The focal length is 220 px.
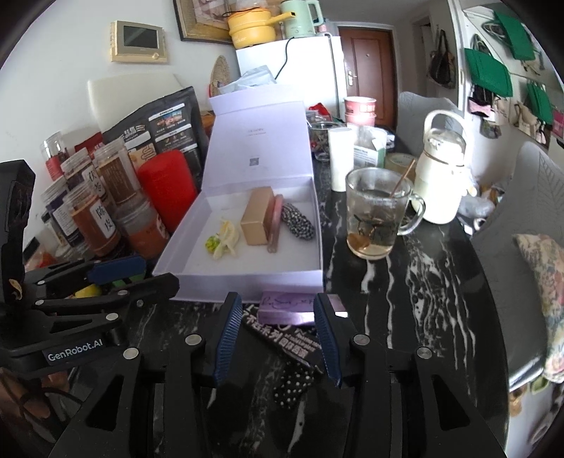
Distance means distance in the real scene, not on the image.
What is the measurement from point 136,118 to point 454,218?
69.6 centimetres

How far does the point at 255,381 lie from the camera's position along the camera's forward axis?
0.194 meters

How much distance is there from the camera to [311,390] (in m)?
0.178

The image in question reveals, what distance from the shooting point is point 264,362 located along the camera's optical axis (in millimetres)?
209

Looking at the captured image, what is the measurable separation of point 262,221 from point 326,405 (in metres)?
0.252

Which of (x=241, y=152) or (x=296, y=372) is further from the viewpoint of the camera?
(x=241, y=152)

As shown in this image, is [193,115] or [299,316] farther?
[193,115]

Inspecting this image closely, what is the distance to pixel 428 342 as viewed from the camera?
0.184m

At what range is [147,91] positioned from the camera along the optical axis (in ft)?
1.436

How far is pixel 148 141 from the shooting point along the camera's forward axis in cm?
38.1

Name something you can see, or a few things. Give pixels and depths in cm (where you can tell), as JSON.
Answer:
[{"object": "slim pink stick", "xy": [275, 225], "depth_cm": 34.9}, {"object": "black printed packet", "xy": [282, 344], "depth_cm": 18.8}, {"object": "white handled jug", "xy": [442, 179], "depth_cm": 25.9}, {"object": "small lilac box", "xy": [287, 308], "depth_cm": 20.7}, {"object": "glass mug", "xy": [378, 215]}]

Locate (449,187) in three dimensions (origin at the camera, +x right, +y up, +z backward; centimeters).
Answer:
(27.5, 8.4, -26.0)

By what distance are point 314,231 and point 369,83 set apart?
381.3 cm

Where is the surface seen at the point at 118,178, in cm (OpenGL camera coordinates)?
(-25.3, 10.0, -26.9)

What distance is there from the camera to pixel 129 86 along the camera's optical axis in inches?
14.75

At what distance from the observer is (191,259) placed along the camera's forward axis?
1.133 feet

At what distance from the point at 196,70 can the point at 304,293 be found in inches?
35.75

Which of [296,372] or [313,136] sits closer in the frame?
[296,372]
